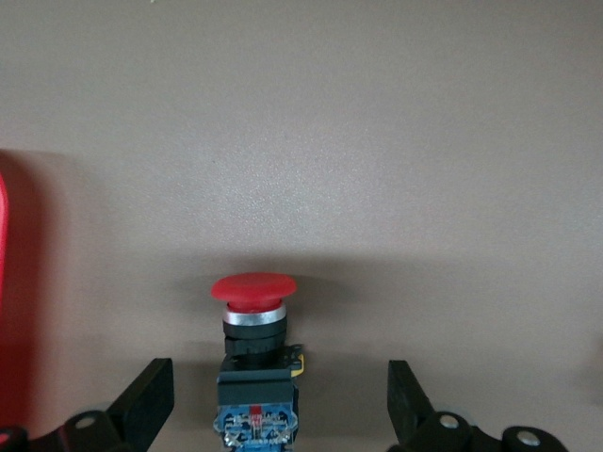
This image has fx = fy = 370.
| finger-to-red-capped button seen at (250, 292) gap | 3.8 cm |
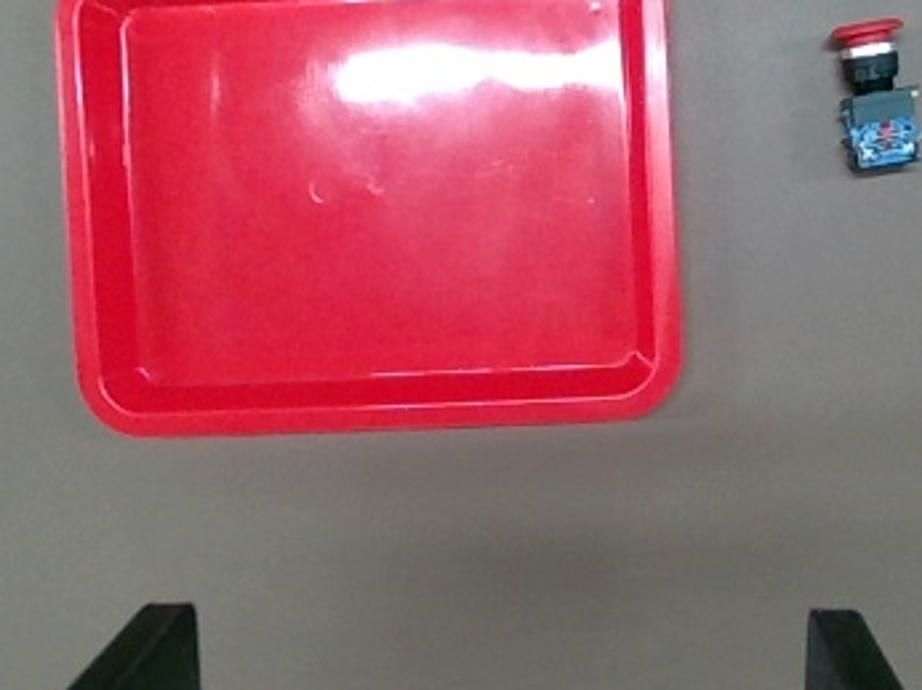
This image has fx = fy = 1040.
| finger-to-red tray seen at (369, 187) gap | 43.8 cm |
